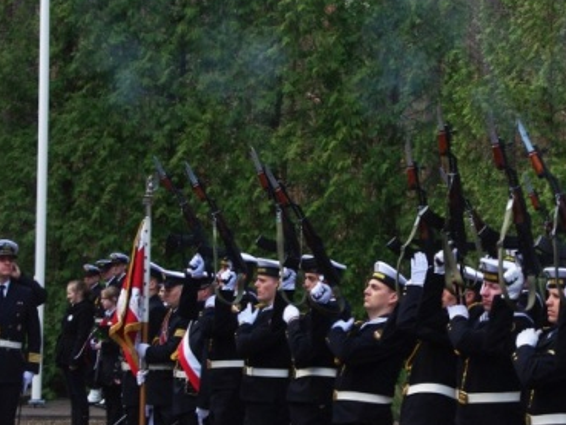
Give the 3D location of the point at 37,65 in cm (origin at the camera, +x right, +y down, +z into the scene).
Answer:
(-296, -178, 2035)

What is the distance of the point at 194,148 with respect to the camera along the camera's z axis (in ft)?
61.7

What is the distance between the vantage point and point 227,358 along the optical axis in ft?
34.9

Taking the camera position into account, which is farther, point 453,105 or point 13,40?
point 13,40

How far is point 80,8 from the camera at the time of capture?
19.6 m

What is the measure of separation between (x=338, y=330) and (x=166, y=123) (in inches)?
420

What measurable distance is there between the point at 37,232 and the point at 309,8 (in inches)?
151

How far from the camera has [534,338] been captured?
292 inches

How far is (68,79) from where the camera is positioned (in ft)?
65.2

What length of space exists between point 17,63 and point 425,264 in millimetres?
12801

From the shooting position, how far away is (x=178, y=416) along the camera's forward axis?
11.6 metres

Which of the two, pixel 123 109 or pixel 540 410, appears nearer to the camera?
pixel 540 410

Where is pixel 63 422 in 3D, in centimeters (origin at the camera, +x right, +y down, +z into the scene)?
(-242, 233, 1855)

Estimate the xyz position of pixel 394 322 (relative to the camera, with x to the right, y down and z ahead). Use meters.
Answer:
(0.56, 0.56, 8.32)

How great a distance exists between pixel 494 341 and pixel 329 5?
34.9 feet

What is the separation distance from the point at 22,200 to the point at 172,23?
113 inches

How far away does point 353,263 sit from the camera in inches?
688

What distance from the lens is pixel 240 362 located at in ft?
34.6

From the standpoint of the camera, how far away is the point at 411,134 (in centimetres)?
1725

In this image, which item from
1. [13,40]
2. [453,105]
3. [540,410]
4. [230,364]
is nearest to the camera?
[540,410]

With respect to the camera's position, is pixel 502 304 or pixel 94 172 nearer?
pixel 502 304

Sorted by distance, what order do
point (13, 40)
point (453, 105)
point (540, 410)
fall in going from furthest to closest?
point (13, 40) > point (453, 105) > point (540, 410)

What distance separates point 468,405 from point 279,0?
433 inches
